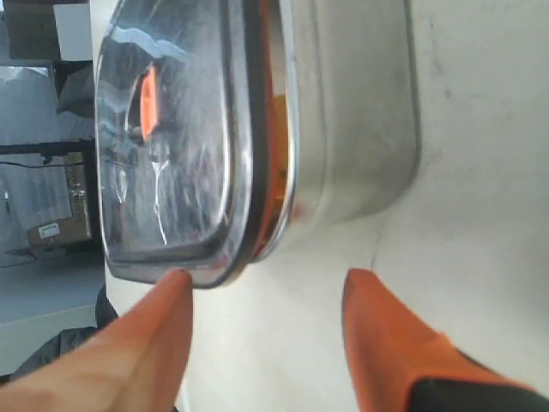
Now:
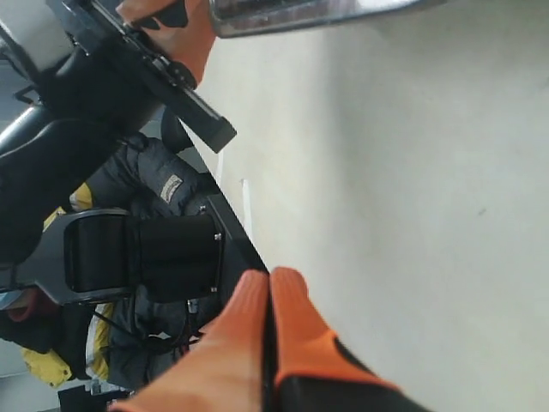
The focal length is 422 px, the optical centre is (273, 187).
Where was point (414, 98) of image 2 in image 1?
[294, 286]
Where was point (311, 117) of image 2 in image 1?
[224, 302]
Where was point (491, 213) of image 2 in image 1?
hidden
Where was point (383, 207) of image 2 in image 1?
[297, 390]
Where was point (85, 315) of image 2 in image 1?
out of view
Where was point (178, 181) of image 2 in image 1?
hidden
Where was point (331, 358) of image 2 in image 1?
on the gripper
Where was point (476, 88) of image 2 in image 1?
[332, 280]
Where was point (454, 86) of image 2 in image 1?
[317, 277]
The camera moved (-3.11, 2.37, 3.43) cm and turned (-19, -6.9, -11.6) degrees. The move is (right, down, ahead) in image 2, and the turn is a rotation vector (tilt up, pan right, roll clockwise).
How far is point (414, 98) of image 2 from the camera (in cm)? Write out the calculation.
In image 1: (294, 286)
Lens distortion: small
Corrected for the turn = (294, 286) rotated by (19, 6.9, 11.6) degrees = (338, 153)
Parallax in x = 338 − 414 = -76 px
Pixels from centre = 338 − 273 = 65 px
Depth = (focal length × move right − pixels from centre × move ahead) / parallax = (422 × (-3.11) − 65 × 3.43) / (-76) = (-1312.42 − 222.95) / (-76) = -1535.37 / (-76) = 20.2 cm
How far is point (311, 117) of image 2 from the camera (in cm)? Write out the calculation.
In image 1: (224, 302)
Lens distortion: small
Corrected for the turn = (224, 302) rotated by (19, 6.9, 11.6) degrees = (269, 153)
Parallax in x = 269 − 311 = -42 px
Pixels from centre = 269 − 273 = -4 px
Depth = (focal length × move right − pixels from centre × move ahead) / parallax = (422 × (-3.11) − (-4) × 3.43) / (-42) = (-1312.42 − (-13.72)) / (-42) = -1298.7 / (-42) = 30.9 cm
